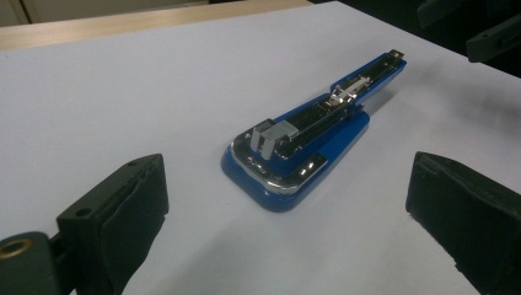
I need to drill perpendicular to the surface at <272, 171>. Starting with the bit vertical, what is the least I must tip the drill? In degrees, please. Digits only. 11
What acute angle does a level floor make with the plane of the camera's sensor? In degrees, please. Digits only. 45
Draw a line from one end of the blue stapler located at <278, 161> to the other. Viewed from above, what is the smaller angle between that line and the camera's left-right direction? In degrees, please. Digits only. 44
